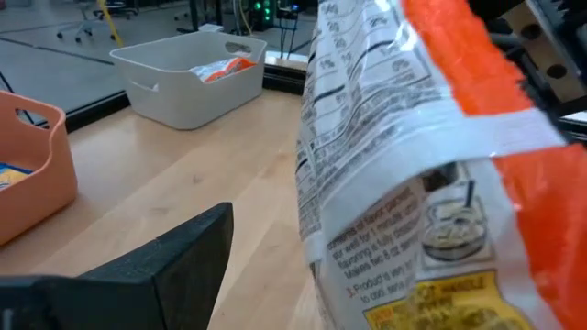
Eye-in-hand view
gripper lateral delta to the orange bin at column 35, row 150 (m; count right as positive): -0.266
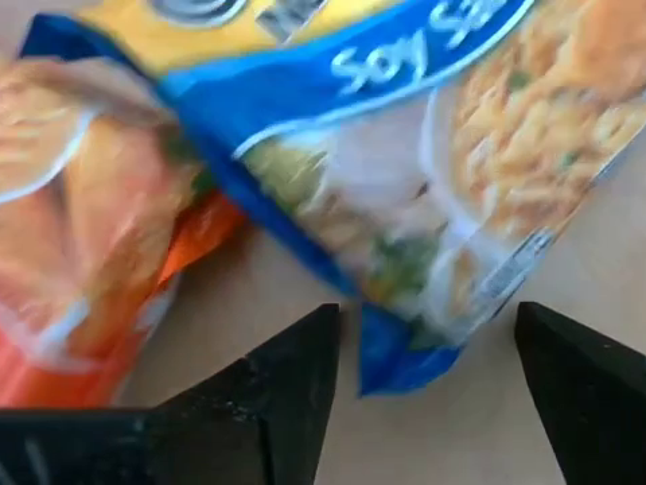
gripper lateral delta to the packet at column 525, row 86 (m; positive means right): +0.018
